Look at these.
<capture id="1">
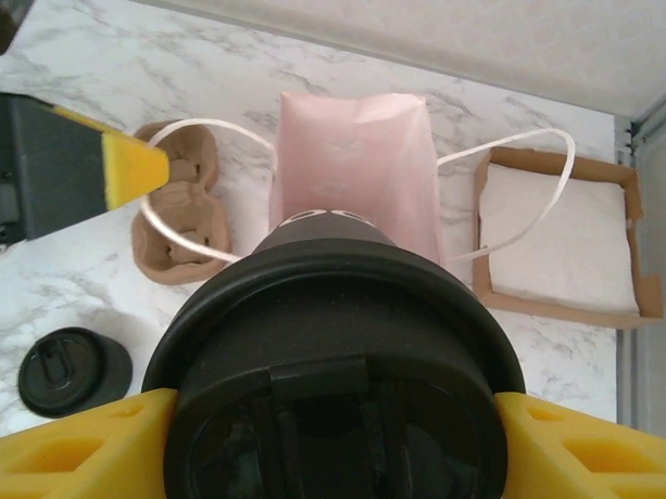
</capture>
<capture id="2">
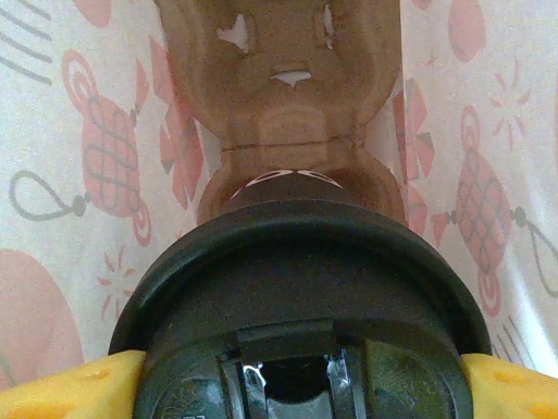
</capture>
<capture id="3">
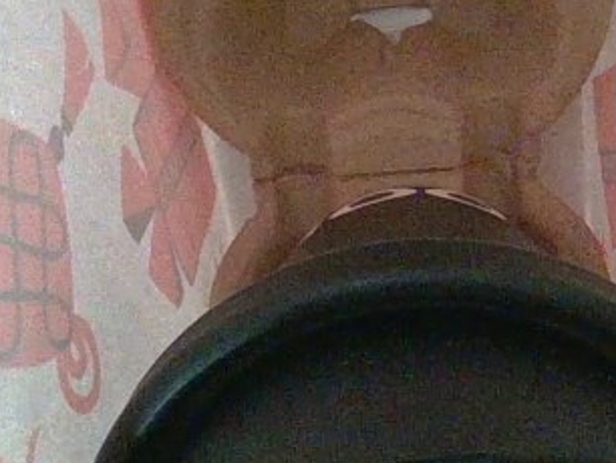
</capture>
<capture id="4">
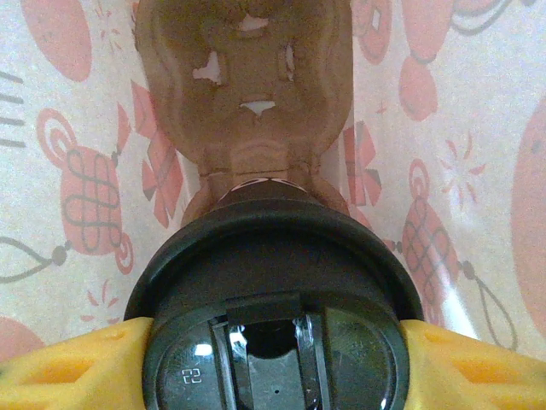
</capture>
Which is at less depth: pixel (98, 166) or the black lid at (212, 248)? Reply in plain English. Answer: Pixel (98, 166) and the black lid at (212, 248) differ in depth, and the closer of them is the black lid at (212, 248).
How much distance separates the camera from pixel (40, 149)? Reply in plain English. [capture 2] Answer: Pixel (40, 149) is at a depth of 0.095 m.
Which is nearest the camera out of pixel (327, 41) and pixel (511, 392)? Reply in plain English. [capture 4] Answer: Looking at pixel (327, 41) and pixel (511, 392), the camera sits closer to pixel (511, 392).
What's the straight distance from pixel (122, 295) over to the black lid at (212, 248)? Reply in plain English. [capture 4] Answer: The 3D distance between pixel (122, 295) and the black lid at (212, 248) comes to 0.056 m.
